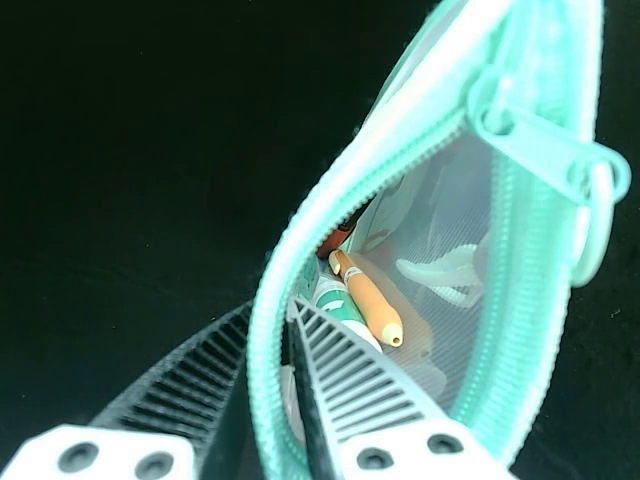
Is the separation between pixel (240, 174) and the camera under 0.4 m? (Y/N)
Y.
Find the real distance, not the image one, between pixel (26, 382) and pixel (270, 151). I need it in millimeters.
175 mm.
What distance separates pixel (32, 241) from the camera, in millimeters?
231 mm.
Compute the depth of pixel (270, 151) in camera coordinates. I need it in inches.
8.9 in.
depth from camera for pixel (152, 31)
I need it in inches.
8.7 in.
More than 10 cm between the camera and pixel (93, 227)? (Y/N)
Y.
